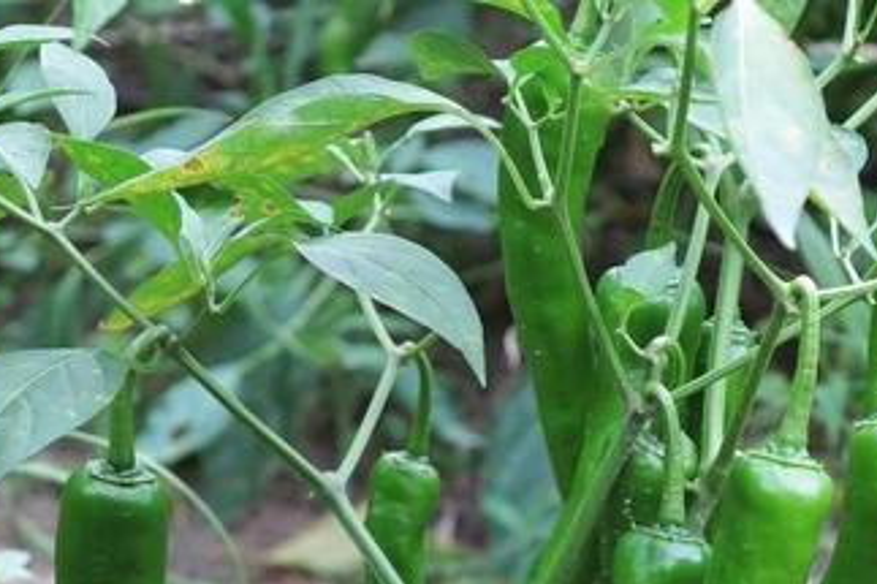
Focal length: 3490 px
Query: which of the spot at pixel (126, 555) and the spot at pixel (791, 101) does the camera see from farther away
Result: The spot at pixel (126, 555).
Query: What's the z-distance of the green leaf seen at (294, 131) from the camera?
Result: 0.859 m.
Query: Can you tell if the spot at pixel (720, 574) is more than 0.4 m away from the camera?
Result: Yes.
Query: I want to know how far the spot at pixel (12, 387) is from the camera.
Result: 0.847 m.
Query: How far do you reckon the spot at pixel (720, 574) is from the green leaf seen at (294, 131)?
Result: 0.151 m.
